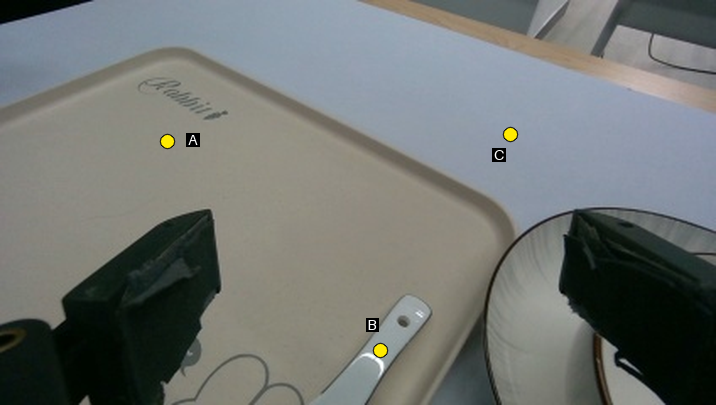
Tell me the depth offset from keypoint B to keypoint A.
Depth difference is 102 mm.
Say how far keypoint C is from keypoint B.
Around 212 mm, point to point.
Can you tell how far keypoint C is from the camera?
301 mm.
